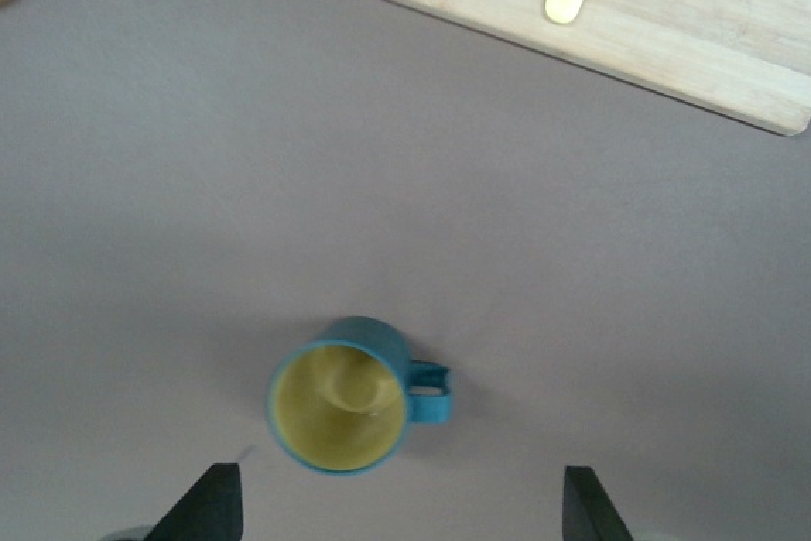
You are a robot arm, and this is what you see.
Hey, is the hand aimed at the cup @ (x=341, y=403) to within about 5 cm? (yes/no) No
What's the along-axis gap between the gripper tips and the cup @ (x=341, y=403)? Around 22.5 cm to go.
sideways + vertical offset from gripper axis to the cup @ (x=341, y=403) Shift 5.8 cm to the left and 3.9 cm down.
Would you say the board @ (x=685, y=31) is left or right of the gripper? right
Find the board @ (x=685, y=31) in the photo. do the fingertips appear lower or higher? The fingertips are lower in the photo.
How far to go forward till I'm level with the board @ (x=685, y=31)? That'd be 22.1 cm.
